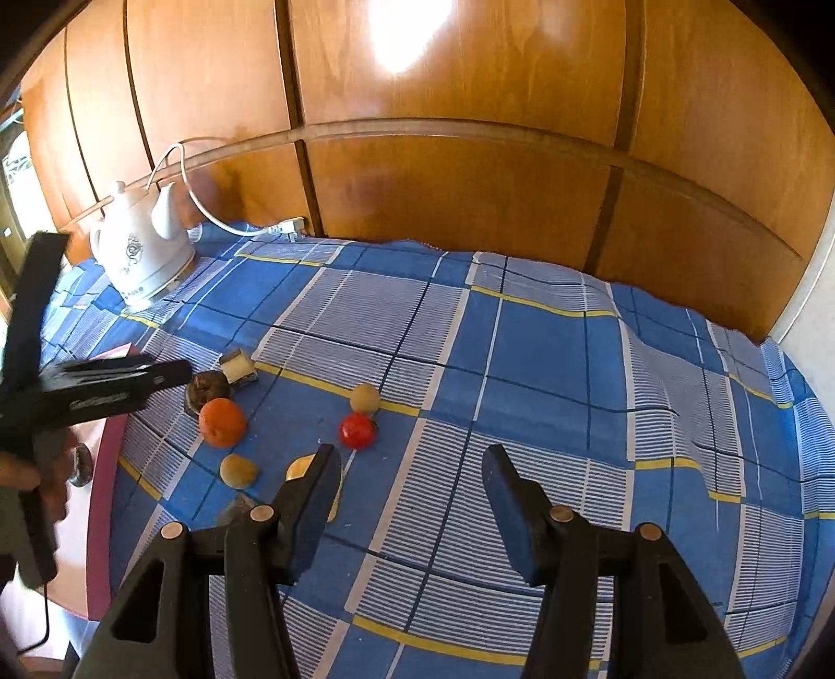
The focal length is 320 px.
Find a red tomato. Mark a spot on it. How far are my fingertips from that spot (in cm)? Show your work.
Where the fingertips would meet: pixel (413, 453), depth ≈ 12.9 cm
Red tomato: pixel (358, 430), depth ≈ 21.8 cm
Ahead = object depth - fingertip depth = 21.8 - 12.9 = 8.9 cm
Right of the fingertips ≈ -3.7 cm
Down from the fingertips ≈ 0.9 cm
Distance = √(ahead² + right² + down²) = √(8.9² + (-3.7)² + 0.9²) = 9.7 cm
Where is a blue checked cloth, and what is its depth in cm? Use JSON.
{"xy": [639, 411], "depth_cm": 21.6}
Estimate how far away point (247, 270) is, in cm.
37.8
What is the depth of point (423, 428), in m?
0.234
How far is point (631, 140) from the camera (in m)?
0.216
